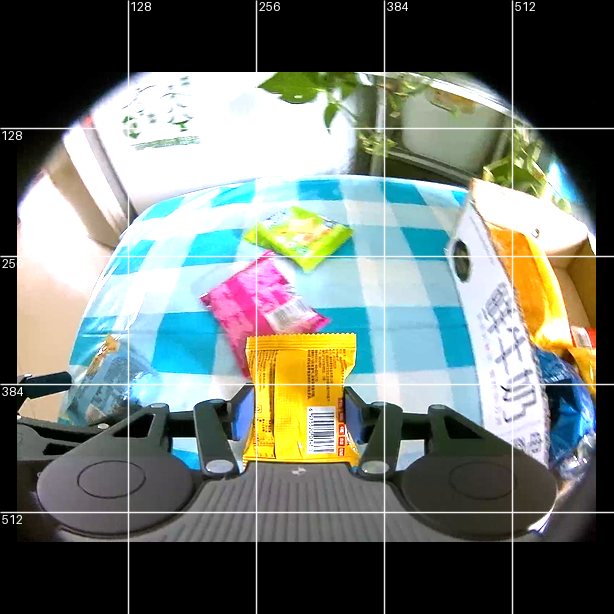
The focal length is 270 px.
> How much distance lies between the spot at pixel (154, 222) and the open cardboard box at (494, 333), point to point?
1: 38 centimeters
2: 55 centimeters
1: 38 centimeters
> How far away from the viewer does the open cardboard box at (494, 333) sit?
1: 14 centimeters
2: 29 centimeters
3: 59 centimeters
1: 14 centimeters
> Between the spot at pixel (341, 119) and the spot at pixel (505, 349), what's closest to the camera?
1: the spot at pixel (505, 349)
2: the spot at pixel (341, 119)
1: the spot at pixel (505, 349)
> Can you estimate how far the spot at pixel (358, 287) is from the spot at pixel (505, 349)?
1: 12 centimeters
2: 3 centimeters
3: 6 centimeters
1: 12 centimeters
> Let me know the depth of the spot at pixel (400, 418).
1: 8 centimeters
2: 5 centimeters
1: 8 centimeters
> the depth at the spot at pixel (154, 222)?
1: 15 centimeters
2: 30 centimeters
2: 30 centimeters
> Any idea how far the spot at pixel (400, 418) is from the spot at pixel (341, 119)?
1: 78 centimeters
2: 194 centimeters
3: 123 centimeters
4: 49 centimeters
4: 49 centimeters
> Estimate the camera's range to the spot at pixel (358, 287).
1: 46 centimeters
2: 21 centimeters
2: 21 centimeters
